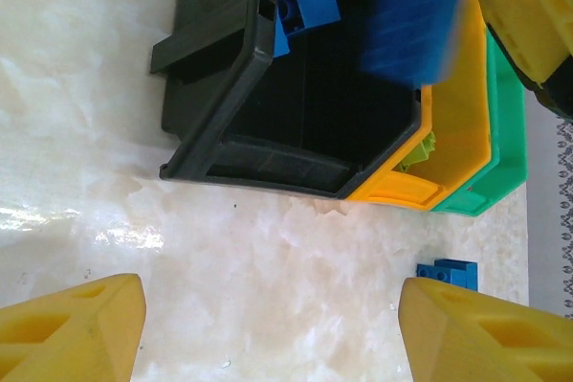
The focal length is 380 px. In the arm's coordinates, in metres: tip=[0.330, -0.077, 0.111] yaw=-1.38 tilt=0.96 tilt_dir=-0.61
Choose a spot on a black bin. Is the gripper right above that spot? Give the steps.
Black bin: pixel (247, 154)
Spot straight below the gripper: (109, 259)
Error right in the picture ≈ 0.040 m
Error up in the picture ≈ 0.045 m
Picture right, in the arm's axes = (cos(yaw), sin(yaw)) = (cos(-1.38), sin(-1.38)) = (0.190, -0.982)
Picture up, in the arm's axes = (-sin(yaw), cos(yaw)) = (0.982, 0.190)
Move = error right × picture right + error up × picture up = 0.040 × (0.190, -0.982) + 0.045 × (0.982, 0.190) = (0.052, -0.031) m
New position = tip + move = (0.330, -0.077) + (0.052, -0.031) = (0.382, -0.108) m
Distance to move = √(0.052² + (-0.031)²) = 0.061 m
Lined up (within 0.02 m)? 0.061 ≥ 0.02, so no
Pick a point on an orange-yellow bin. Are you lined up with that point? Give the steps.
Orange-yellow bin: pixel (452, 116)
Spot straight below the gripper: (109, 259)
Error right in the picture ≈ 0.241 m
Error up in the picture ≈ 0.098 m
Picture right, in the arm's axes = (cos(yaw), sin(yaw)) = (cos(-1.38), sin(-1.38)) = (0.190, -0.982)
Picture up, in the arm's axes = (-sin(yaw), cos(yaw)) = (0.982, 0.190)
Move = error right × picture right + error up × picture up = 0.241 × (0.190, -0.982) + 0.098 × (0.982, 0.190) = (0.142, -0.218) m
New position = tip + move = (0.330, -0.077) + (0.142, -0.218) = (0.472, -0.295) m
Distance to move = √(0.142² + (-0.218)²) = 0.260 m
Lined up (within 0.02 m)? 0.260 ≥ 0.02, so no
